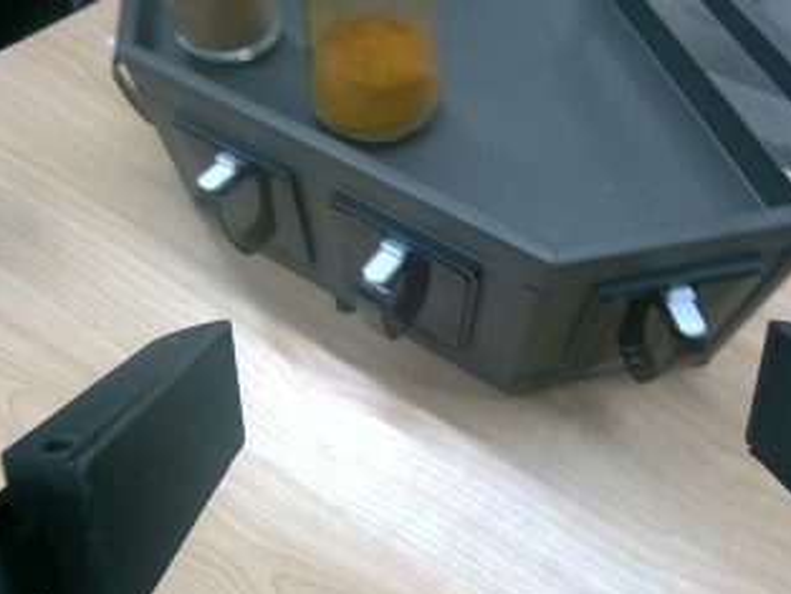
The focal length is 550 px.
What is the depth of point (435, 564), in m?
0.272
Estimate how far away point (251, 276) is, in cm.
36.3
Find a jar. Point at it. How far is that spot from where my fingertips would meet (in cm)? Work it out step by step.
Where the fingertips would meet: at (490, 336), depth ≈ 11.2 cm
Jar: at (375, 82), depth ≈ 23.4 cm
Ahead = object depth - fingertip depth = 23.4 - 11.2 = 12.2 cm
Right of the fingertips ≈ -3.9 cm
Down from the fingertips ≈ -10.1 cm
Distance = √(ahead² + right² + down²) = √(12.2² + (-3.9)² + (-10.1)²) = 16.3 cm
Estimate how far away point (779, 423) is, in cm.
8.7
